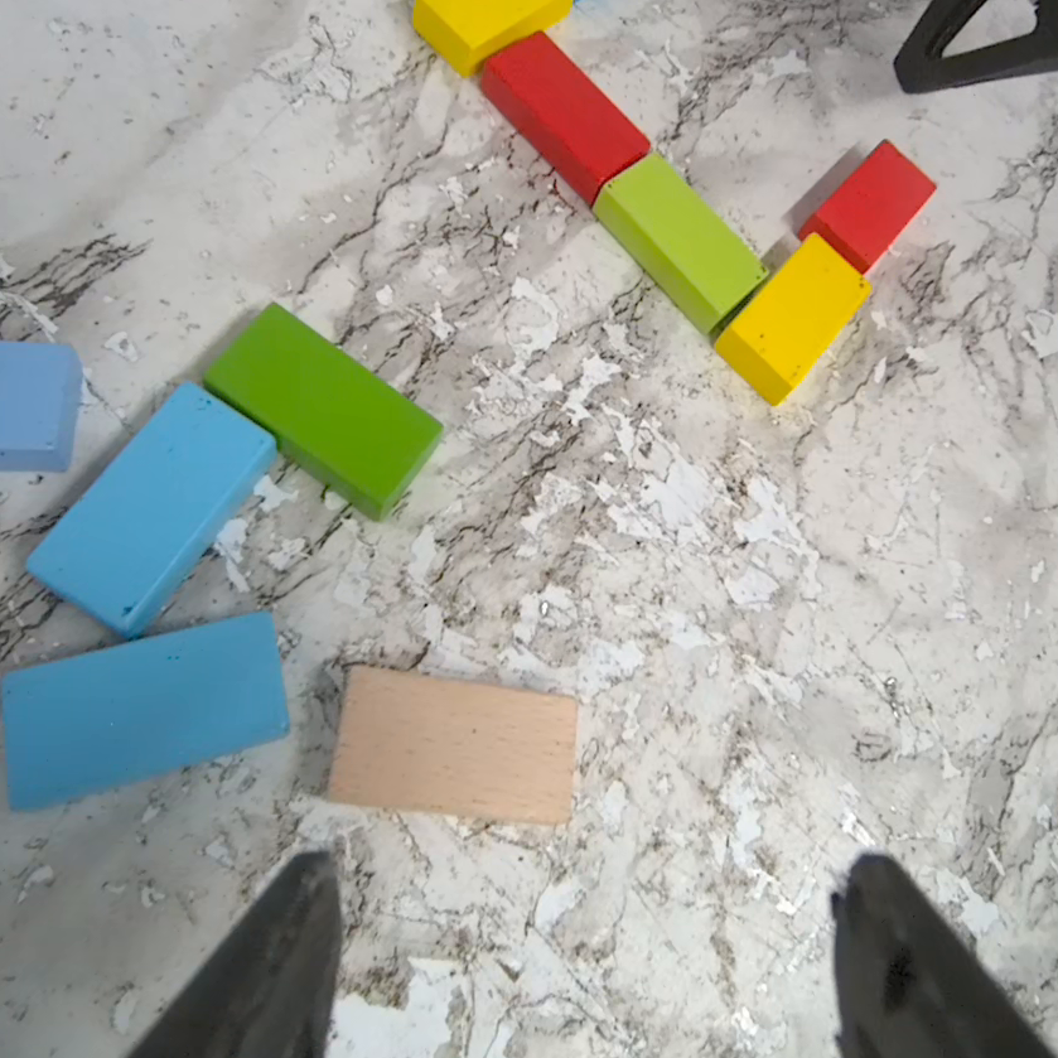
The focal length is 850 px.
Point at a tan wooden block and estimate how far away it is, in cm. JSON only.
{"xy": [441, 745], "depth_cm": 20.9}
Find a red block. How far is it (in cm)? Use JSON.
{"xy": [535, 83], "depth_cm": 30.7}
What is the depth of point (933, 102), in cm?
39.9
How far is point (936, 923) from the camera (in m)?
0.079
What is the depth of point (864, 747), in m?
0.258
